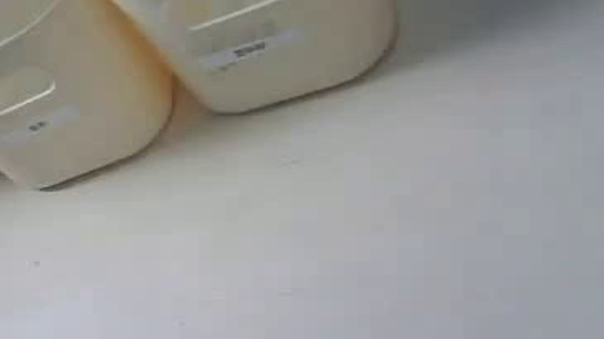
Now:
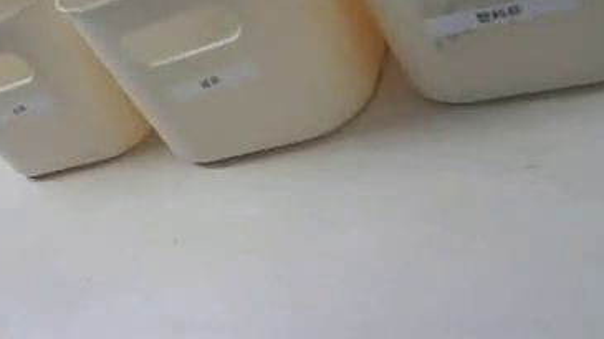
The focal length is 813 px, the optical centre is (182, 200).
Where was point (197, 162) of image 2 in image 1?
[38, 188]
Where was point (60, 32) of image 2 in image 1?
out of view
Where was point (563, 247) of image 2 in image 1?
[322, 222]
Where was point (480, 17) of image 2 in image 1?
[237, 53]
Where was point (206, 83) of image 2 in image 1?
[34, 127]
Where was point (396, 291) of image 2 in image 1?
[214, 276]
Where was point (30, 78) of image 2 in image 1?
out of view
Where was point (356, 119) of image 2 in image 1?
[161, 133]
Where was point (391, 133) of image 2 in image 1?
[190, 142]
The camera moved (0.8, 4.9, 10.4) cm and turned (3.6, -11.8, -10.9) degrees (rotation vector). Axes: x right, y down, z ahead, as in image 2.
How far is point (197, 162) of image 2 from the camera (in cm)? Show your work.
In image 1: (38, 188)
Lens distortion: small
Corrected for the turn = (38, 188) rotated by (-3.6, 11.8, 10.9) degrees = (206, 228)
Parallax in y = 228 - 162 = 66 px
Pixels from centre = 228 - 200 = 28 px
Depth = (focal length * move down - pixels from centre * move ahead) / parallax = (813 * 4.9 - 28 * 10.4) / 66 = (3983.7 - 291.2) / 66 = 3692.5 / 66 = 55.9 cm
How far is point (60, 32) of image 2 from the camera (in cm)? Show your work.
In image 1: out of view, so can't triangulate
Depth: about 55.5 cm
